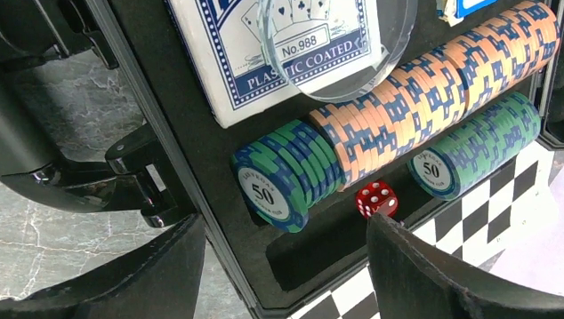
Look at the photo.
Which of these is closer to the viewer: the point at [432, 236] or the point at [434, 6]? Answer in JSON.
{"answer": "point at [434, 6]"}

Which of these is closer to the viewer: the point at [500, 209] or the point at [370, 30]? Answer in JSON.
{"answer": "point at [370, 30]"}

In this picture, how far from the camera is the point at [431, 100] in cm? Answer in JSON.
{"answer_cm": 16.1}

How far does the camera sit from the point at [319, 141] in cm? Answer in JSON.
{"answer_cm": 14.8}

